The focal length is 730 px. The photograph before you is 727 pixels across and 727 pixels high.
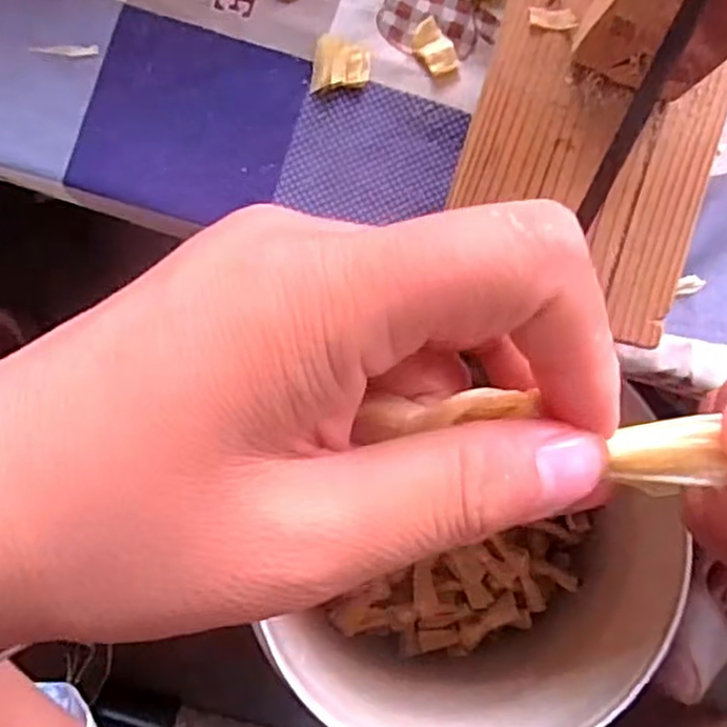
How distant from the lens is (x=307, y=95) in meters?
0.29

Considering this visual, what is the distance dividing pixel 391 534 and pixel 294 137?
207 mm

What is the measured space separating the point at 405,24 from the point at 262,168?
8.3 centimetres

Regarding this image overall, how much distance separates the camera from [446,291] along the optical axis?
112mm

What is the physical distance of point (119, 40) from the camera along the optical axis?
0.929 feet

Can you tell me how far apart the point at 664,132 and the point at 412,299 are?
0.638 feet

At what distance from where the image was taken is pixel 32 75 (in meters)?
0.28

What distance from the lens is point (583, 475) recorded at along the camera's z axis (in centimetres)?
13.5

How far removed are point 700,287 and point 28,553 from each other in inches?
10.61

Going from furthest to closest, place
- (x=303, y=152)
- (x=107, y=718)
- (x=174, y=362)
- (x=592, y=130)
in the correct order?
1. (x=107, y=718)
2. (x=303, y=152)
3. (x=592, y=130)
4. (x=174, y=362)

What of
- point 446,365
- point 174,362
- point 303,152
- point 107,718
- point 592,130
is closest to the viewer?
point 174,362

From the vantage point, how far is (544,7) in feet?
0.85

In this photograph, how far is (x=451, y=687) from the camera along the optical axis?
498 mm

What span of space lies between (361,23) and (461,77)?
0.04 metres

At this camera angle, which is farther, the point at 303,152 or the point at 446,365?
the point at 303,152

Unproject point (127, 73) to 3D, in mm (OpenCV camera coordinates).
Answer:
(-92, -113, 284)

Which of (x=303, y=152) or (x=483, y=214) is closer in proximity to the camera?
(x=483, y=214)

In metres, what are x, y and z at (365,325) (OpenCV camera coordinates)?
(0.000, -0.006, 0.112)

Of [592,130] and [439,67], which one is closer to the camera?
[592,130]

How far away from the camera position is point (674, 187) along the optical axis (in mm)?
262

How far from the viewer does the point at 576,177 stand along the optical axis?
0.26 m

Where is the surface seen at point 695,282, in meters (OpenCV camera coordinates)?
(0.135, -0.033, 0.296)

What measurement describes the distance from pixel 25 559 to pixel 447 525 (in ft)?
0.22
